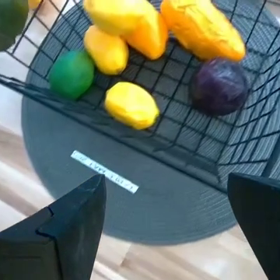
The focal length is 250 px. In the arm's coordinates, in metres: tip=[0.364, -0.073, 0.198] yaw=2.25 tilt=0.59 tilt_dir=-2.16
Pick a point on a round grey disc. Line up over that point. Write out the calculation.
Round grey disc: at (148, 193)
Spot straight below the gripper: (186, 189)
Error right in the picture ≈ -0.047 m
Error up in the picture ≈ -0.006 m
Picture right, in the arm's axes = (cos(yaw), sin(yaw)) = (cos(2.25), sin(2.25)) = (-0.628, 0.778)
Picture up, in the arm's axes = (-sin(yaw), cos(yaw)) = (-0.778, -0.628)
Move = error right × picture right + error up × picture up = -0.047 × (-0.628, 0.778) + (-0.006) × (-0.778, -0.628) = (0.034, -0.033) m
Goal = tip + move = (0.364, -0.073) + (0.034, -0.033) = (0.398, -0.106) m
Length of the move = √(0.034² + (-0.033)²) = 0.047 m
Lined up before the move (within 0.02 m)? 0.047 ≥ 0.02, so no
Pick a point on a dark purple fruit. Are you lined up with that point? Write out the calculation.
Dark purple fruit: at (218, 84)
Spot straight below the gripper: (186, 189)
Error right in the picture ≈ 0.039 m
Error up in the picture ≈ 0.109 m
Picture right, in the arm's axes = (cos(yaw), sin(yaw)) = (cos(2.25), sin(2.25)) = (-0.628, 0.778)
Picture up, in the arm's axes = (-sin(yaw), cos(yaw)) = (-0.778, -0.628)
Move = error right × picture right + error up × picture up = 0.039 × (-0.628, 0.778) + 0.109 × (-0.778, -0.628) = (-0.109, -0.038) m
Goal = tip + move = (0.364, -0.073) + (-0.109, -0.038) = (0.255, -0.111) m
Length of the move = √((-0.109)² + (-0.038)²) = 0.115 m
Lined up (within 0.02 m)? 0.115 ≥ 0.02, so no
